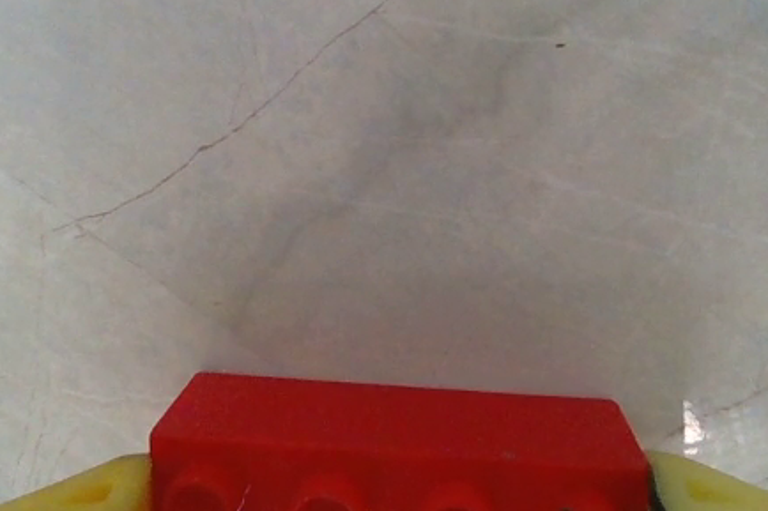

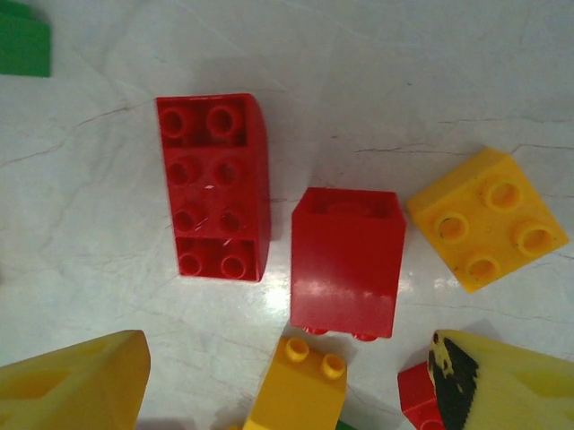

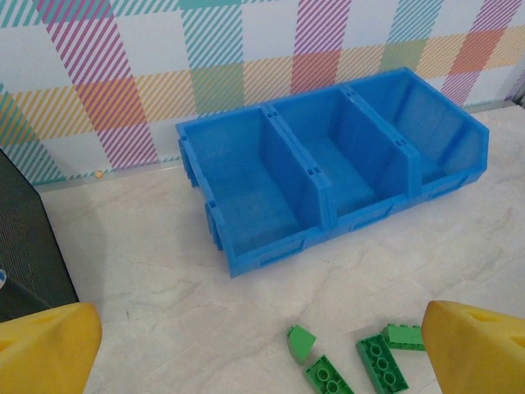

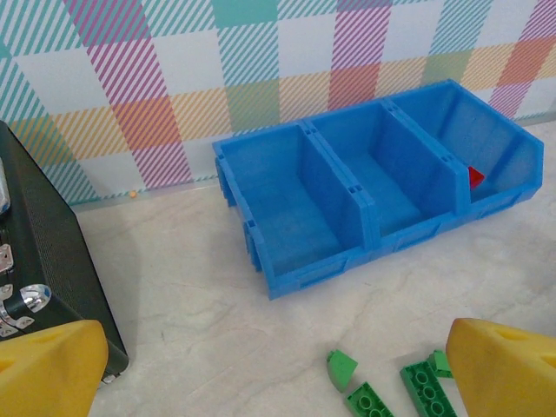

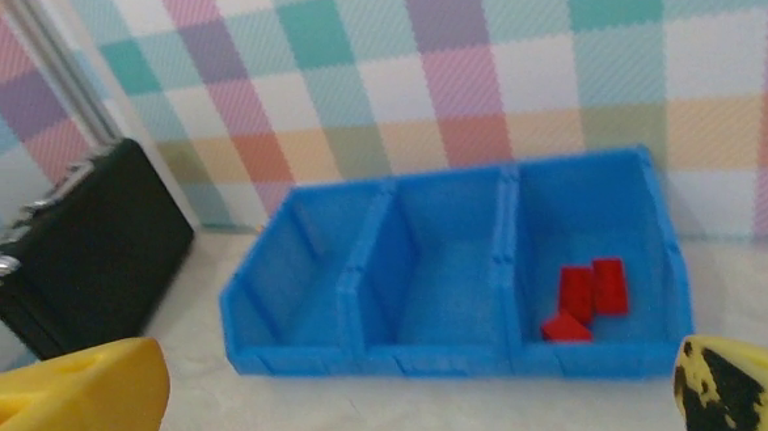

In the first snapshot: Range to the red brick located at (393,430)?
89 mm
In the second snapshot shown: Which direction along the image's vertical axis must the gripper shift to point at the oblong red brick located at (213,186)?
Up
